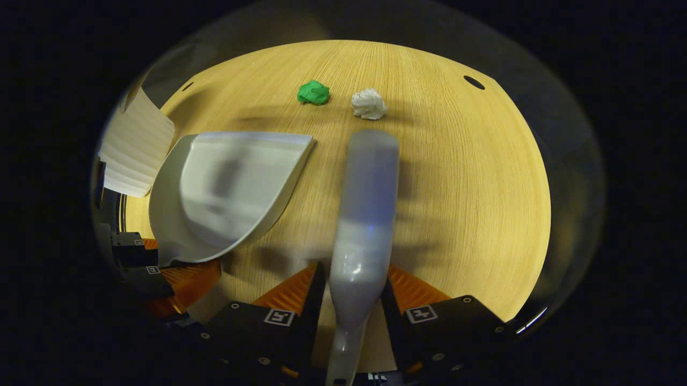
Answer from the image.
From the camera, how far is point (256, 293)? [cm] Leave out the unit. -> 15.1
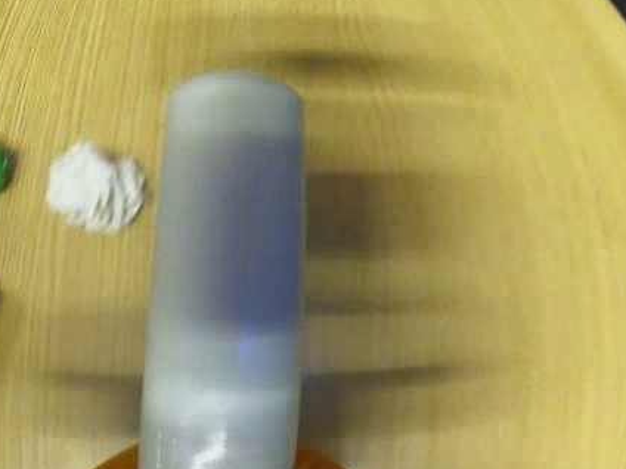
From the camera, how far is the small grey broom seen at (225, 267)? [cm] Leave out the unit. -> 9.5
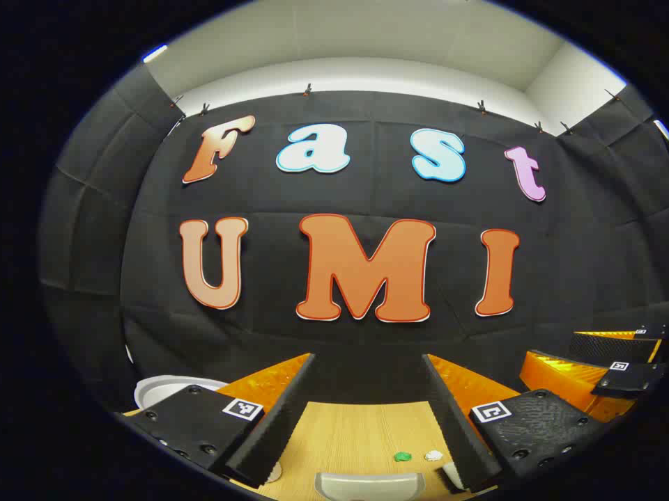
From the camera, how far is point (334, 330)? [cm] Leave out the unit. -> 46.8
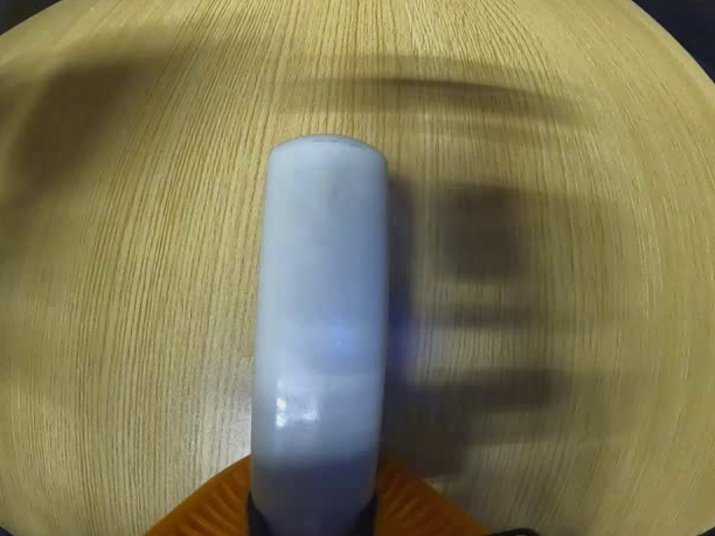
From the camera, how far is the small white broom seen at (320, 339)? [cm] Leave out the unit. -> 9.0
